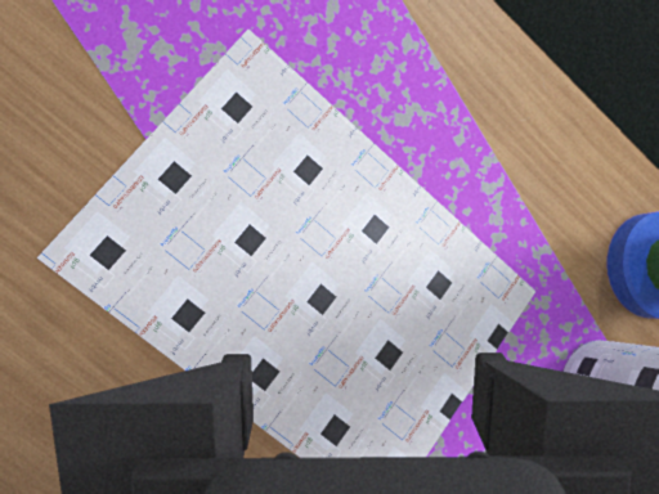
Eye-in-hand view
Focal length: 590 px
does the sheet of paper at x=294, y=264 fall within 530 mm of gripper tips
[1] Yes [2] No
[1] Yes
does the spot at x=631, y=337 fall within 200 mm of gripper tips
[1] No [2] Yes
[1] No
does the spot at x=371, y=275 fall within 100 mm of gripper tips
[1] No [2] Yes
[1] No
does the spot at x=452, y=148 fall within 700 mm of gripper tips
[1] No [2] Yes
[2] Yes
